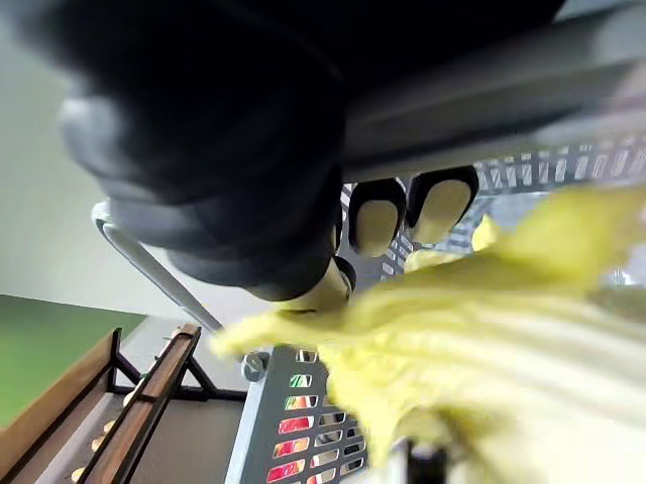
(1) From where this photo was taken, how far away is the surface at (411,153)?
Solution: 7 cm.
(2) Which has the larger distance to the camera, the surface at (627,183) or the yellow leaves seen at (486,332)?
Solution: The surface at (627,183).
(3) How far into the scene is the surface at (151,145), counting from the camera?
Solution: 4 cm.
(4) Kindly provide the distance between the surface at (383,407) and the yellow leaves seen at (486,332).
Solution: 5 cm.
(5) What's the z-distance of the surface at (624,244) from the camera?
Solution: 10 cm.
